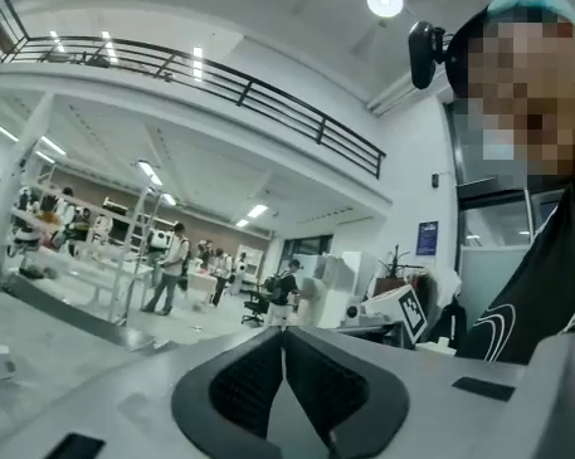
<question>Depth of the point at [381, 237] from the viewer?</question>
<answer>2.85 m</answer>
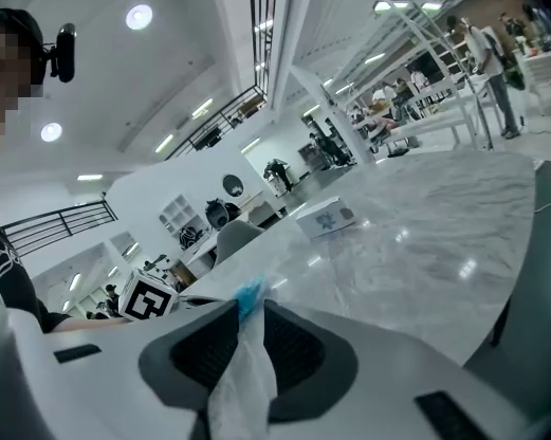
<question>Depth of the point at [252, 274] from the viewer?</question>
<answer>0.43 m</answer>
